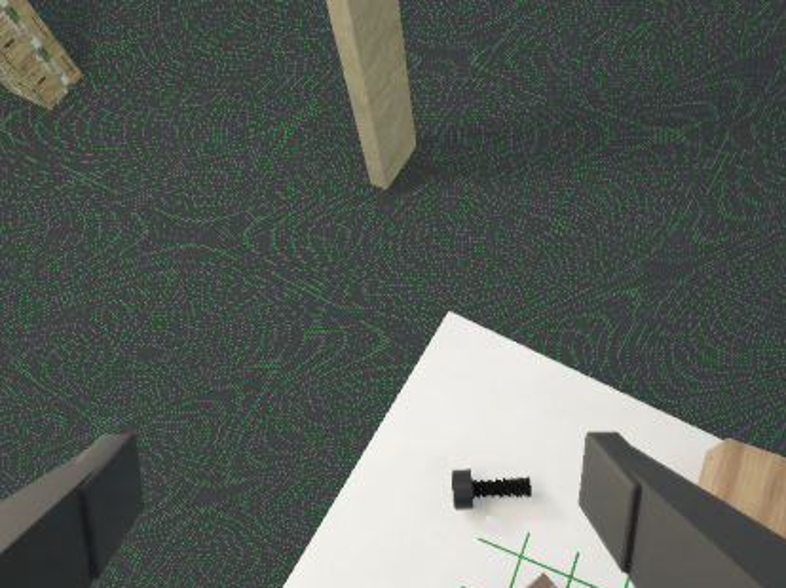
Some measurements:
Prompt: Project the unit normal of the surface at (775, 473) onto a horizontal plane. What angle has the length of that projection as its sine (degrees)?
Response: 0°

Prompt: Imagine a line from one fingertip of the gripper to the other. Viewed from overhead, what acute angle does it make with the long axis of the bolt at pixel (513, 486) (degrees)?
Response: 0°

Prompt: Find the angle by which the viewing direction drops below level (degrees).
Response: 62°

